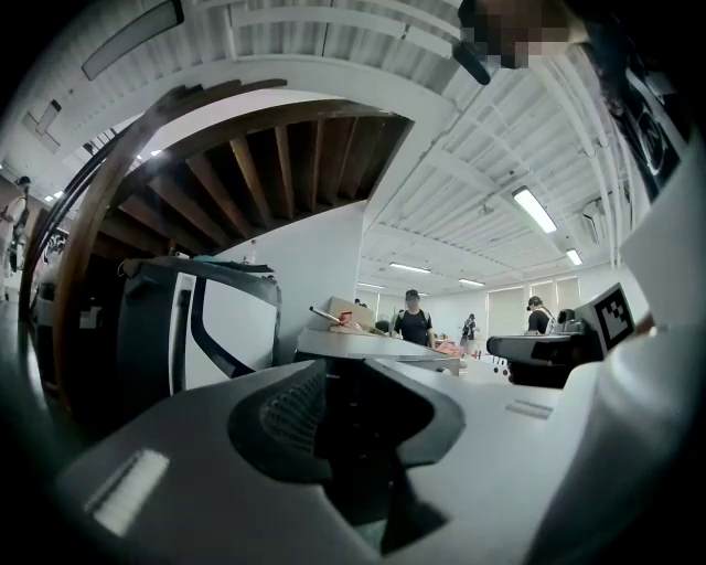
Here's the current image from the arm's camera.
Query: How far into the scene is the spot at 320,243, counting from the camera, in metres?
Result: 1.999
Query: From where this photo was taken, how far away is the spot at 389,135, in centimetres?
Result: 122.7
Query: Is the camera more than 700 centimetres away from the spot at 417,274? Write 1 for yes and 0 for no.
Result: 0
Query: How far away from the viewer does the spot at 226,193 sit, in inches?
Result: 42.4
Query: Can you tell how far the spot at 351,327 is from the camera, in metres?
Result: 1.321
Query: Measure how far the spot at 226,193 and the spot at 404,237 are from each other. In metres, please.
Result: 2.992
